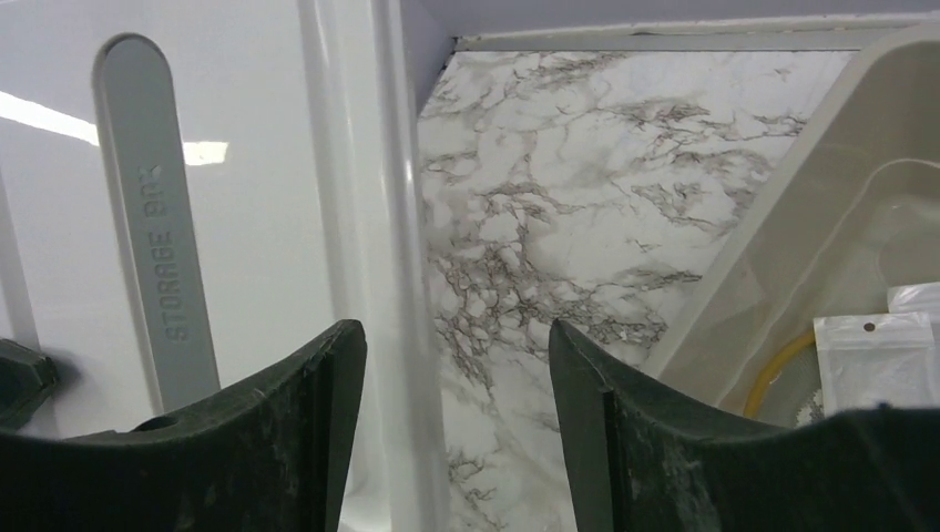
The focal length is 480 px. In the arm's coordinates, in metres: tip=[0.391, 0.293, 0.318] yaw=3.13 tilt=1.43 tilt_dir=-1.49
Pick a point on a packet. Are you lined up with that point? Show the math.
Packet: pixel (872, 348)
Spot straight below the gripper: (688, 457)
Error right in the picture ≈ 0.130 m
Error up in the picture ≈ 0.051 m
Picture right, in the arm's axes = (cos(yaw), sin(yaw)) = (cos(3.13), sin(3.13)) = (-1.000, 0.012)
Picture up, in the arm's axes = (-sin(yaw), cos(yaw)) = (-0.012, -1.000)
Move = error right × picture right + error up × picture up = 0.130 × (-1.000, 0.012) + 0.051 × (-0.012, -1.000) = (-0.131, -0.049) m
New position = tip + move = (0.391, 0.293) + (-0.131, -0.049) = (0.260, 0.244) m
Length of the move = √((-0.131)² + (-0.049)²) = 0.140 m
Lined up (within 0.02 m)? 0.140 ≥ 0.02, so no
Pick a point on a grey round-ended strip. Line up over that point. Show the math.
Grey round-ended strip: pixel (135, 83)
Spot straight below the gripper: (688, 457)
Error right in the picture ≈ -0.097 m
Error up in the picture ≈ 0.099 m
Picture right, in the arm's axes = (cos(yaw), sin(yaw)) = (cos(3.13), sin(3.13)) = (-1.000, 0.012)
Picture up, in the arm's axes = (-sin(yaw), cos(yaw)) = (-0.012, -1.000)
Move = error right × picture right + error up × picture up = -0.097 × (-1.000, 0.012) + 0.099 × (-0.012, -1.000) = (0.096, -0.100) m
New position = tip + move = (0.391, 0.293) + (0.096, -0.100) = (0.487, 0.193) m
Length of the move = √(0.096² + (-0.100)²) = 0.139 m
Lined up before moving (within 0.02 m)? 0.139 ≥ 0.02, so no
